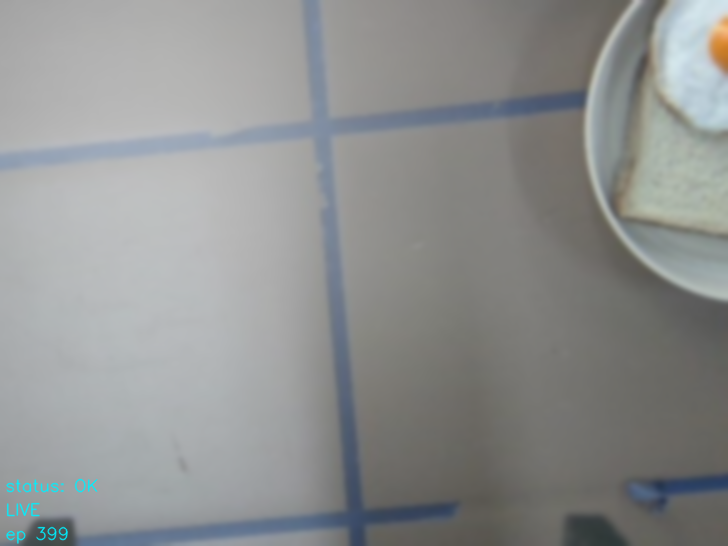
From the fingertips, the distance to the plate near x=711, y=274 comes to 0.390 m.
